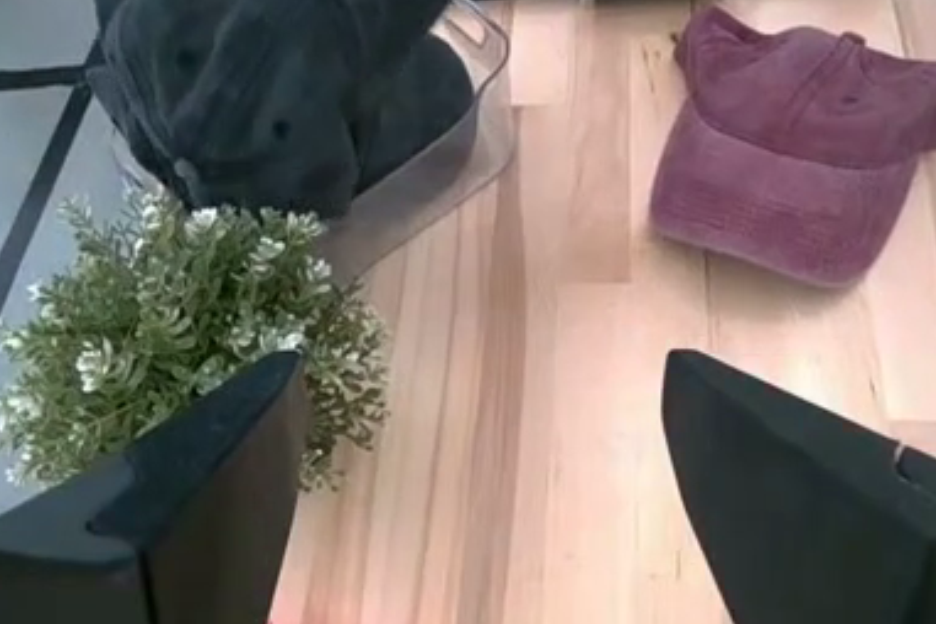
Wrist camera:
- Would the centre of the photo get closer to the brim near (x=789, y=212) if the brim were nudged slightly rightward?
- no
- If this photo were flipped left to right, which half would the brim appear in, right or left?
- left
